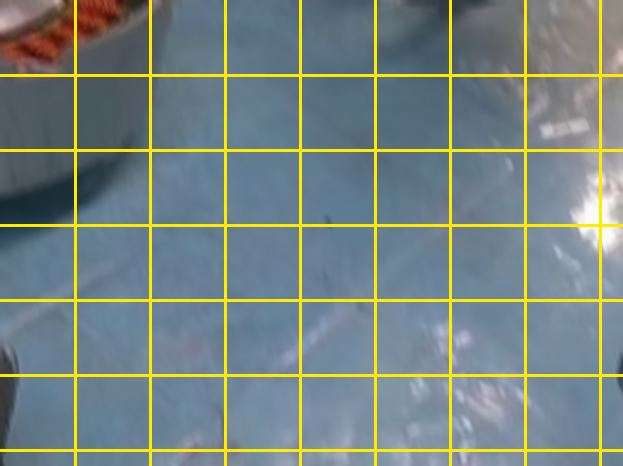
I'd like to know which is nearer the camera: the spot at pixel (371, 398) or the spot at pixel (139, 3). the spot at pixel (371, 398)
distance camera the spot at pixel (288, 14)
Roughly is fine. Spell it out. twenty-one centimetres
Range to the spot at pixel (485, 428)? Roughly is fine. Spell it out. thirteen centimetres
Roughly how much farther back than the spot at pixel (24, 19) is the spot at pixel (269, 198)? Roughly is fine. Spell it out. two centimetres
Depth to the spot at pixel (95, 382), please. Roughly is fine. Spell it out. twelve centimetres
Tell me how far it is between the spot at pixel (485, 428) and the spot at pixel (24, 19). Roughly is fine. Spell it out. nine centimetres
